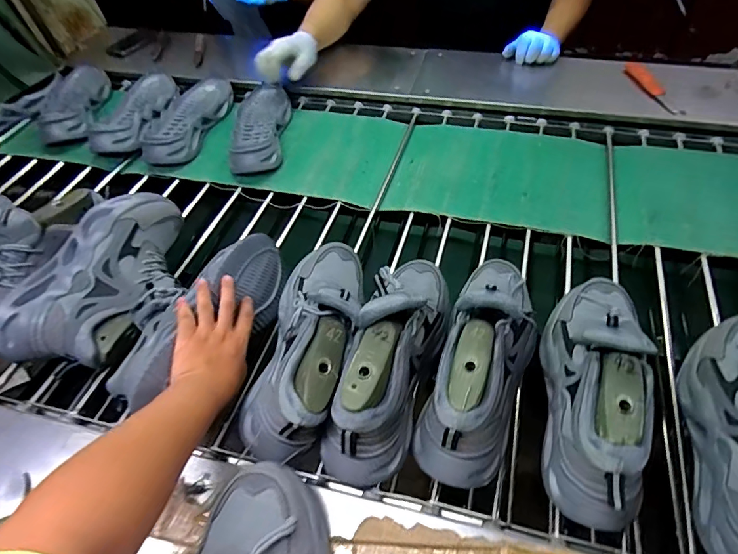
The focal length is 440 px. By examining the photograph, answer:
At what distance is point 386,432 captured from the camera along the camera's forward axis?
487mm

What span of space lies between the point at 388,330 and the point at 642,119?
792 mm

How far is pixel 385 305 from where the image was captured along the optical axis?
1.553 ft

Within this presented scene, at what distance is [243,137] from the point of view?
37.07 inches

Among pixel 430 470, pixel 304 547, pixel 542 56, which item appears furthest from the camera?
pixel 542 56

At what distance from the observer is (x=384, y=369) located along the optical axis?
0.47 meters

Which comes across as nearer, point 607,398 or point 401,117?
point 607,398

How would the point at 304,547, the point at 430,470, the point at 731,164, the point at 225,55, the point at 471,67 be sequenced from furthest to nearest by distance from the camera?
the point at 225,55
the point at 471,67
the point at 731,164
the point at 430,470
the point at 304,547

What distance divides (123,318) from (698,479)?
76.7 centimetres

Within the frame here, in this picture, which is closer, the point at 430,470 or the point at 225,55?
the point at 430,470

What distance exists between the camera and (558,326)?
56.9 centimetres

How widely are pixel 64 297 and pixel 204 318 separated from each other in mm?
239

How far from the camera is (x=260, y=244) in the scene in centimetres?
67.5

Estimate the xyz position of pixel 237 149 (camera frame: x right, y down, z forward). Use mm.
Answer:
(-251, -246, 882)

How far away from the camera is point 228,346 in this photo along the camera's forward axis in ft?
1.83

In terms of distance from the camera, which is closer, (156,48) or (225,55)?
(156,48)

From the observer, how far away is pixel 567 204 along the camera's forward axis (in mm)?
769

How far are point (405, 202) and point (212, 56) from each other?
0.89 meters

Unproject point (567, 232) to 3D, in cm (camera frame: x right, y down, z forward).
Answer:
(34.1, -7.6, 73.0)

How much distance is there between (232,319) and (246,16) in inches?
41.90

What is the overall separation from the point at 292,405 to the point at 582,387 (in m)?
0.31

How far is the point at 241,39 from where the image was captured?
4.330ft

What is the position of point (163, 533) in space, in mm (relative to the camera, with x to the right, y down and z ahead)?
(-217, 274, 494)
